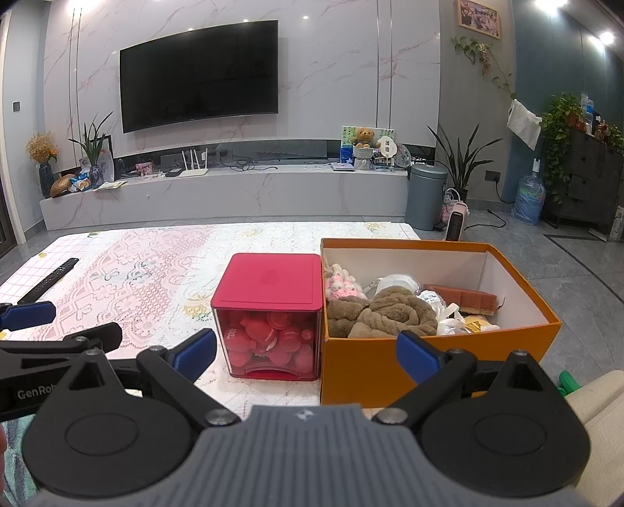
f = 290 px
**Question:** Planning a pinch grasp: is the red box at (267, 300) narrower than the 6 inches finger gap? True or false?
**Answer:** true

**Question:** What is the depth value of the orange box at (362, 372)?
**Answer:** 10.2 inches

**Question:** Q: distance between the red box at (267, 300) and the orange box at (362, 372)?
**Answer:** 4.6 inches

